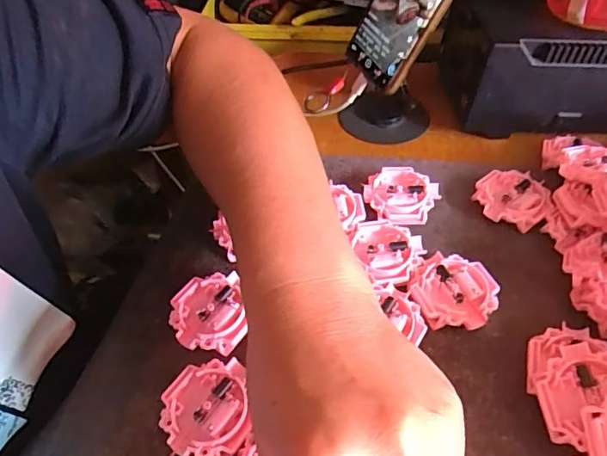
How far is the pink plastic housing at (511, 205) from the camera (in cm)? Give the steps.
Endpoints: (471, 198), (551, 198)
Real span ≈ 6.0 cm
Span in pixels = 551 − 471 = 80 px
Focal length ≈ 490 px
Distance = focal length × real span / span in pixels = 490 × 6.0 / 80 = 36.8 cm
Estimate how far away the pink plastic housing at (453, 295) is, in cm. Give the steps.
Endpoints: (407, 289), (500, 289)
Real span ≈ 6.1 cm
Span in pixels = 500 − 407 = 93 px
Distance = focal length × real span / span in pixels = 490 × 6.1 / 93 = 32.1 cm
